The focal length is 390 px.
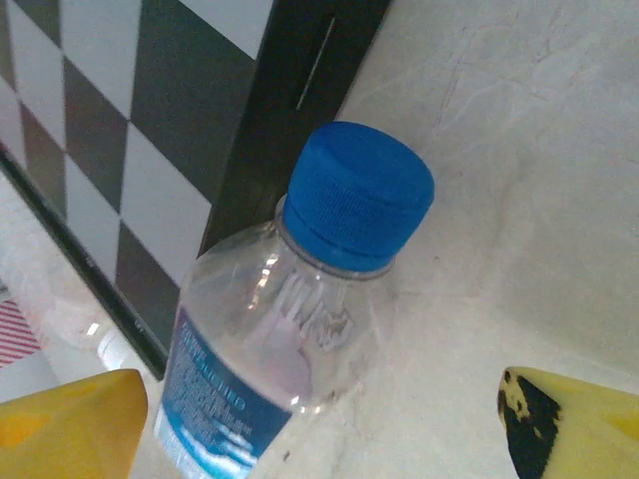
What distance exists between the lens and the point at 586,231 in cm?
8.7

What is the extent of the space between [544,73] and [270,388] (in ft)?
0.302

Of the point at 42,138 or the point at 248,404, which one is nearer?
the point at 248,404

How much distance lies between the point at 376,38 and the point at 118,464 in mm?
117

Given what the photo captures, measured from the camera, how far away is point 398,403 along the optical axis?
0.140 metres

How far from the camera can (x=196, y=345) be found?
0.101m

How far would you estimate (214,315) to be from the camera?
0.095 metres

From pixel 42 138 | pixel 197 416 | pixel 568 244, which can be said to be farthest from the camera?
pixel 42 138

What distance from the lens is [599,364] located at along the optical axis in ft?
0.309

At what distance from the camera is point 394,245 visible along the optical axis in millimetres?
82

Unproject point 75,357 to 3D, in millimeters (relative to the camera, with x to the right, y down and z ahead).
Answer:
(-250, 122, 405)

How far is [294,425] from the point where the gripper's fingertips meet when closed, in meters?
0.014

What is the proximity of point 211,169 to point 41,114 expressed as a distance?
0.343 feet

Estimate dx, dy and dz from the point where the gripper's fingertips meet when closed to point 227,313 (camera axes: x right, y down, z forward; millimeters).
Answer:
(-23, -17, 2)

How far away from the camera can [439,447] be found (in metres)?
0.134

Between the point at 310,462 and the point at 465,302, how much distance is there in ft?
0.416

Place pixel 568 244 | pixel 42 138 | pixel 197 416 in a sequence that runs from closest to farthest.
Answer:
pixel 568 244 → pixel 197 416 → pixel 42 138

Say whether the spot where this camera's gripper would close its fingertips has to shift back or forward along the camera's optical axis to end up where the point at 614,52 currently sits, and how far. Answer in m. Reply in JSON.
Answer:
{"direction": "back", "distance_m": 0.018}

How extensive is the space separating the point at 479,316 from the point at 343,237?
0.181 feet

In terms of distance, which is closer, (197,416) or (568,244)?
(568,244)

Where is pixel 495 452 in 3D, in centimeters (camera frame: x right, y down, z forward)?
(5.6, 6.6, 12.1)

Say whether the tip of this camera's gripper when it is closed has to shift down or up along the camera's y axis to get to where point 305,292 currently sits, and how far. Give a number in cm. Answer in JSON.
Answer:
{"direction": "up", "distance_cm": 2.3}

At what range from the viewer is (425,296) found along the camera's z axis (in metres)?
0.118

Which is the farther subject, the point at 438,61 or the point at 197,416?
the point at 197,416

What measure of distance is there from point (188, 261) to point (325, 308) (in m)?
0.051

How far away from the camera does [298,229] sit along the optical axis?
0.084m

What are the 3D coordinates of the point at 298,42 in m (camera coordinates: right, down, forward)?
(-0.003, -0.041, 0.081)
